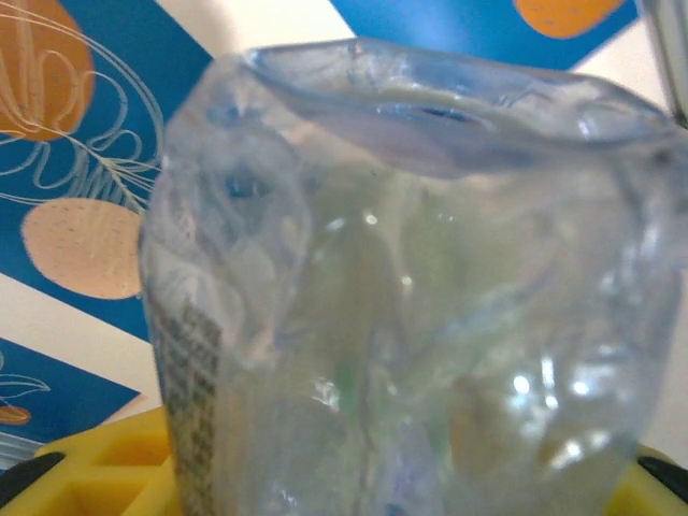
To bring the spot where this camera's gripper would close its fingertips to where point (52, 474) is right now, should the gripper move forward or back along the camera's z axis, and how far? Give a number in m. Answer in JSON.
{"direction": "back", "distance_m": 0.035}

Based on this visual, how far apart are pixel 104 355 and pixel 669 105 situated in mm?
886

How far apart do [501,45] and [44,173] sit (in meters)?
0.537

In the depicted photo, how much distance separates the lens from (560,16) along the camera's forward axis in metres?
0.451

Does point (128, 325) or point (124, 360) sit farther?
point (124, 360)

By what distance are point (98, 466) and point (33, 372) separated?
799 mm

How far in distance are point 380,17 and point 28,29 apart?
0.337 m

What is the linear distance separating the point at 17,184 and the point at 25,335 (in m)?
0.274

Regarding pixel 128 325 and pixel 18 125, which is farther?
pixel 128 325

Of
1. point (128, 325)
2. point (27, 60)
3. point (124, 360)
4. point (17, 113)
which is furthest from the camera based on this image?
point (124, 360)

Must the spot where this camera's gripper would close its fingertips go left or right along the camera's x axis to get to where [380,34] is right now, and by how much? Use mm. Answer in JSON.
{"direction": "right", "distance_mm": 38}

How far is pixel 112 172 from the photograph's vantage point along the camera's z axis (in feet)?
1.613

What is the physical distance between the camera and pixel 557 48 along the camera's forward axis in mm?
472

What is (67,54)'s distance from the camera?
409 millimetres

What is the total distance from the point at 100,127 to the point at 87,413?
22.65 inches

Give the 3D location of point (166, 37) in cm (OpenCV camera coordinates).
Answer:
(-17.3, -21.8, 41.2)

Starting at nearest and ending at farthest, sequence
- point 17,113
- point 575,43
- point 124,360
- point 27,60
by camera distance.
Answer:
point 27,60
point 17,113
point 575,43
point 124,360

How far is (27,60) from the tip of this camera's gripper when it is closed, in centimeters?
49.5

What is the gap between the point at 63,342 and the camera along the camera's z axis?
2.150ft

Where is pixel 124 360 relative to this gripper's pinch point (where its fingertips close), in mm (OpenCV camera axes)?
(-365, 138, 607)

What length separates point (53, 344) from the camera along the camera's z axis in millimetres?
655

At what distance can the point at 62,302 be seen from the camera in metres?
0.606

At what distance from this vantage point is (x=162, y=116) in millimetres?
460

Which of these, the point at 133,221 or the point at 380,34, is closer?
the point at 380,34

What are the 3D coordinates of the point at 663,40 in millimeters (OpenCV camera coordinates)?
(355, -240, 462)

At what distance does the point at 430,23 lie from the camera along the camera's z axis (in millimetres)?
438

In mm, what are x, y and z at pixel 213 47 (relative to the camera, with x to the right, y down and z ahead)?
(-130, -213, 424)
